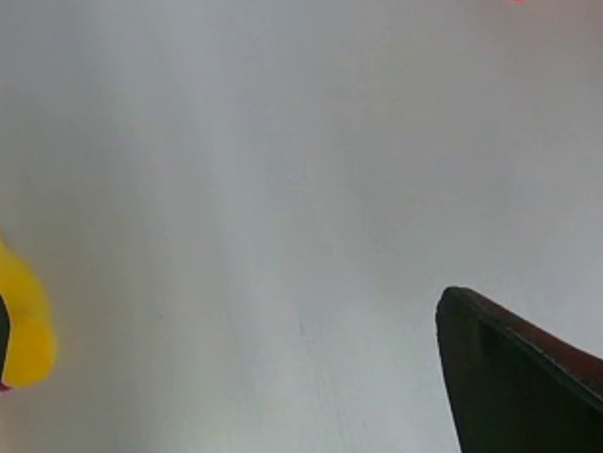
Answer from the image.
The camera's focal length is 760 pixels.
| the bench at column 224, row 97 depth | 48 cm |
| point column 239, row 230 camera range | 46 cm |
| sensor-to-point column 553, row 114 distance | 52 cm |
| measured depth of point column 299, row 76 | 49 cm |
